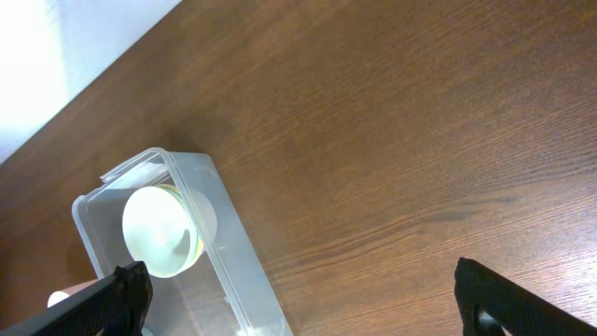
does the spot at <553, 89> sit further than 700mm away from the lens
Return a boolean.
false

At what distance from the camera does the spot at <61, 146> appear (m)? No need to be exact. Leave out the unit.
0.55

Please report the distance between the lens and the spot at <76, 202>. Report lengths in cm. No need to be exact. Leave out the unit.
40

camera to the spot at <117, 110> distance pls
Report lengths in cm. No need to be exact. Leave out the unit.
50

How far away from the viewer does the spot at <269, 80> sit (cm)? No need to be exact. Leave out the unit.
39

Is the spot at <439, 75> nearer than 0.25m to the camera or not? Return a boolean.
false

